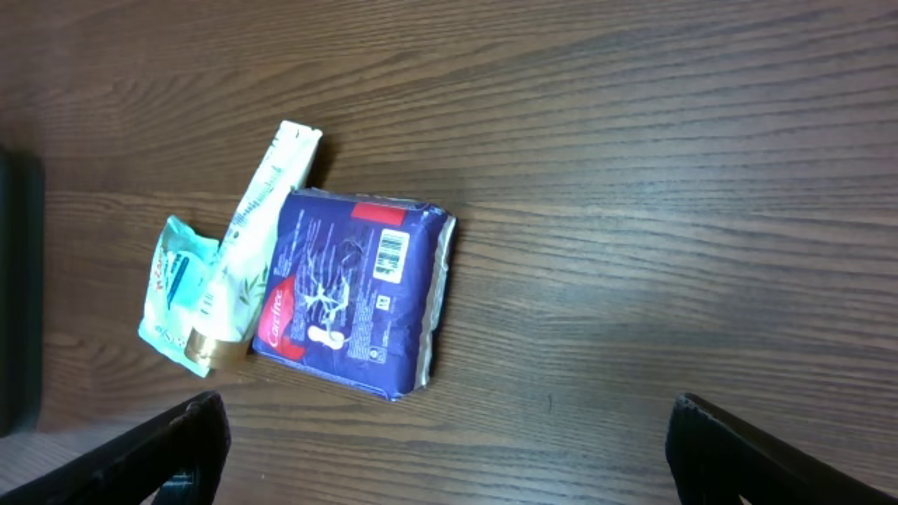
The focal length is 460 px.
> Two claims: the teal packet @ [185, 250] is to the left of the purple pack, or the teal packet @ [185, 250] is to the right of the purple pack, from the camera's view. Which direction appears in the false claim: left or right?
right
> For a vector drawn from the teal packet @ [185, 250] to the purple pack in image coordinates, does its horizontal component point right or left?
right
